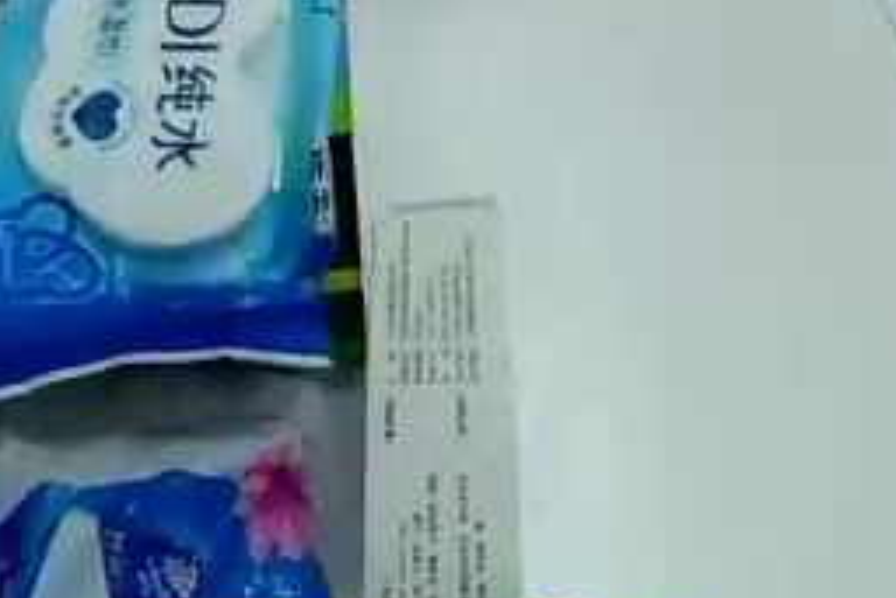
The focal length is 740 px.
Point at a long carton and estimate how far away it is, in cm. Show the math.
Pixel: (442, 480)
Edges: (365, 496), (516, 496)
Size in the image = 516 − 365 = 151 px
True size ≈ 2.5 cm
Depth = focal length × true size ÷ size in the image = 740 × 2.5 ÷ 151 = 12.3 cm
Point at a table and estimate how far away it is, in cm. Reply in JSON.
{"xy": [792, 236], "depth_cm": 23.5}
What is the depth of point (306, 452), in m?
0.199
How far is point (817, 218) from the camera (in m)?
0.239
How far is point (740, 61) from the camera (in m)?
0.258
